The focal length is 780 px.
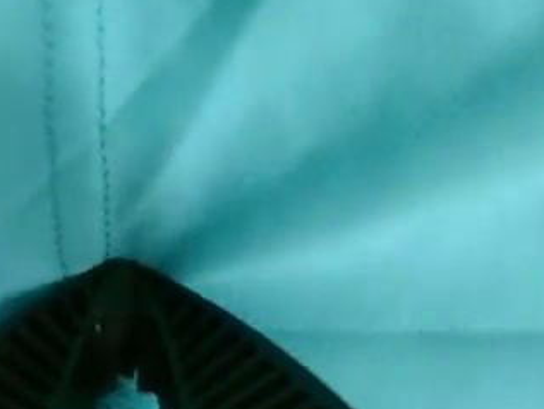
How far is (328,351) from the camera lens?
15.4 cm

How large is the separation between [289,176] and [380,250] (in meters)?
0.023

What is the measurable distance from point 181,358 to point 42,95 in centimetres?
4.7

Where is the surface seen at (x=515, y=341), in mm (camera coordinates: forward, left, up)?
(161, -46, -26)

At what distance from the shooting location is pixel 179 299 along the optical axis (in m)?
0.120

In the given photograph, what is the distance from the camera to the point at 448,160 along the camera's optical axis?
14.0cm

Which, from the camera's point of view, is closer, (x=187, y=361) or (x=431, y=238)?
(x=187, y=361)

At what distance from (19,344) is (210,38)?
0.180ft

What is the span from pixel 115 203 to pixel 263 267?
2.9 cm

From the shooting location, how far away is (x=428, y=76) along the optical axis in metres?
0.133

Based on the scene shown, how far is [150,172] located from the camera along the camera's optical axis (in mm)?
129

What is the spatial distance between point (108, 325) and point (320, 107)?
1.94 inches

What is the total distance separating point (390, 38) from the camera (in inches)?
5.07

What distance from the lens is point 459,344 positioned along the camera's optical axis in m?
0.159

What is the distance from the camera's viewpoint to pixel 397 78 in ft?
0.432

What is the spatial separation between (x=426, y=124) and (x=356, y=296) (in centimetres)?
3.5

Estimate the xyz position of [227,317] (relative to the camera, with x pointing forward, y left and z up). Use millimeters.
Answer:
(116, 7, -17)

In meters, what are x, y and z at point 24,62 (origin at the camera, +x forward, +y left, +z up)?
(0.116, 0.038, 0.022)

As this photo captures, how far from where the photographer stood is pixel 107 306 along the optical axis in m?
0.118

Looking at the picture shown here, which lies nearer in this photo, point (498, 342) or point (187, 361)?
point (187, 361)
